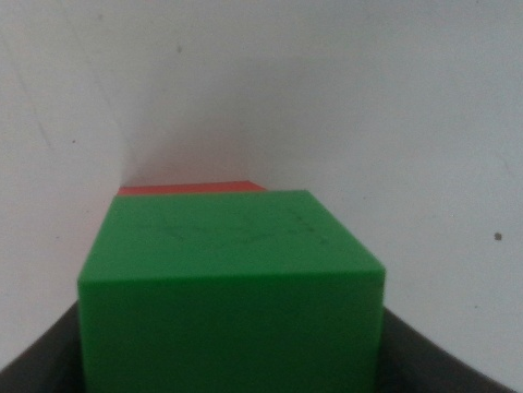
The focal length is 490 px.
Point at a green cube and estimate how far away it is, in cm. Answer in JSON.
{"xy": [231, 289], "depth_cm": 9.2}
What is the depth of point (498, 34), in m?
0.191
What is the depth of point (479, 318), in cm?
20.5
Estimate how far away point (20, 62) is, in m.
0.170
